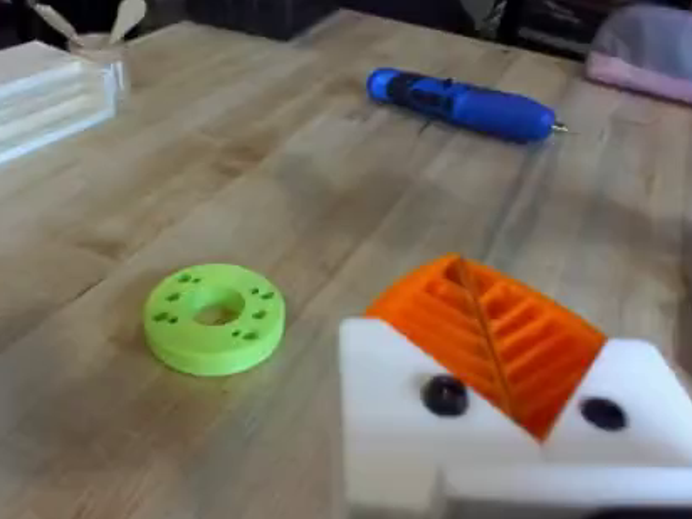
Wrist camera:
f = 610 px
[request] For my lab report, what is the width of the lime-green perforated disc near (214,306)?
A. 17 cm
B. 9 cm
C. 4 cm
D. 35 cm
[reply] B
